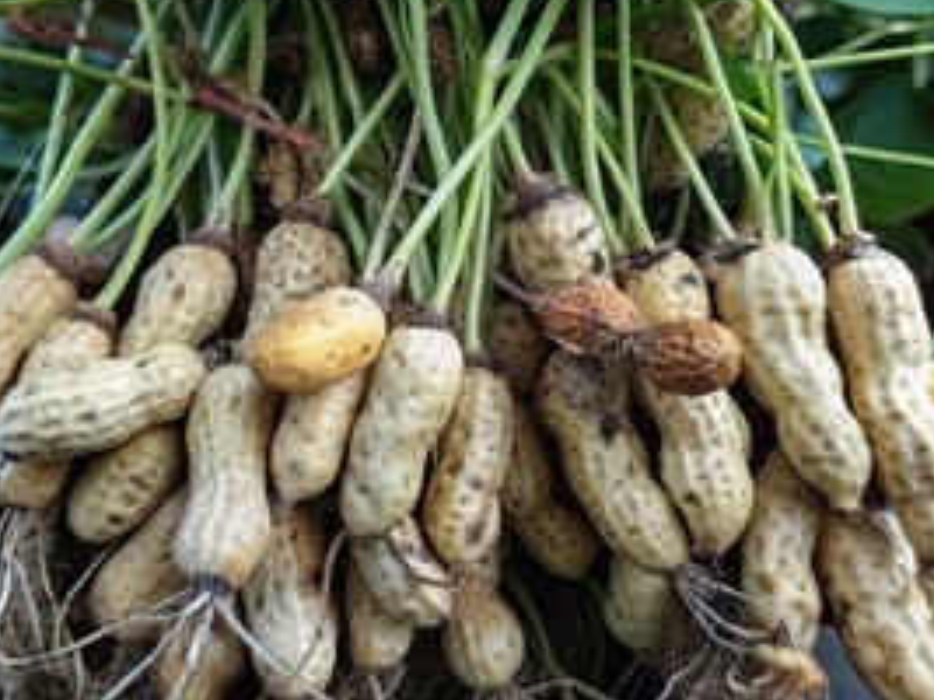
Q1. Give me the range from the camera to the textured peanut shell seen at column 795, row 365. Report lengths in m.
A1. Its depth is about 0.297 metres.

Q2. Measure the textured peanut shell seen at column 795, row 365 for me, longest side. Report lengths in m.
A2. About 0.040 metres, I think.

Q3. What's the camera's distance to the brown peanut pod seen at column 900, row 397? Report lengths in m.
A3. Estimated at 0.299 metres.

Q4. From this photo, how wide is the textured peanut shell seen at column 795, row 365? Report lengths in m.
A4. I'd estimate 0.012 metres.

